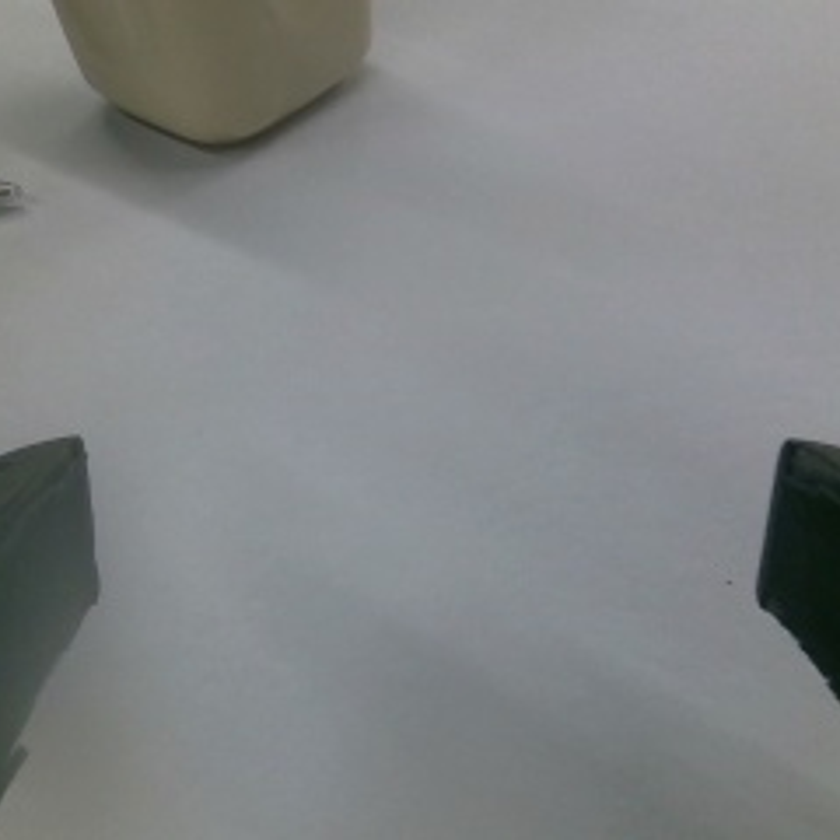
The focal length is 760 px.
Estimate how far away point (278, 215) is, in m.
0.215
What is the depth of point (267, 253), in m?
0.205
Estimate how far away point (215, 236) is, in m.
0.212
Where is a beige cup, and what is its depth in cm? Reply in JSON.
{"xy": [211, 64], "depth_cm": 21.1}
